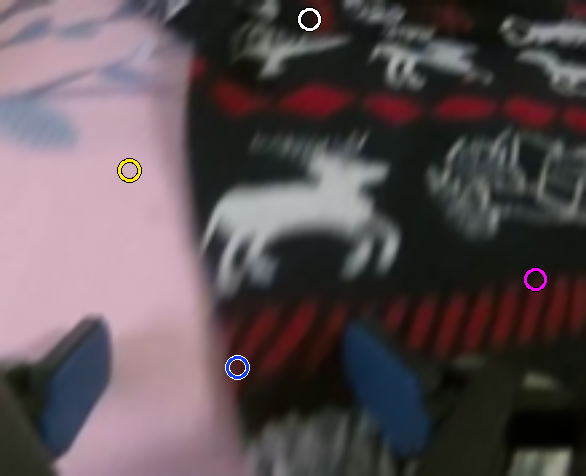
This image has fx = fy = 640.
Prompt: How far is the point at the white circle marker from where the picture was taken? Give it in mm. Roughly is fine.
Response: 295 millimeters.

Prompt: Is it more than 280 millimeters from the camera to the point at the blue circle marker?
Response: No.

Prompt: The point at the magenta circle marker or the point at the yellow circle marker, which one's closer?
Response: The point at the magenta circle marker.

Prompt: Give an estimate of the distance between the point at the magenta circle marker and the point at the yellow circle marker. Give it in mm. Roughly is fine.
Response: 144 millimeters.

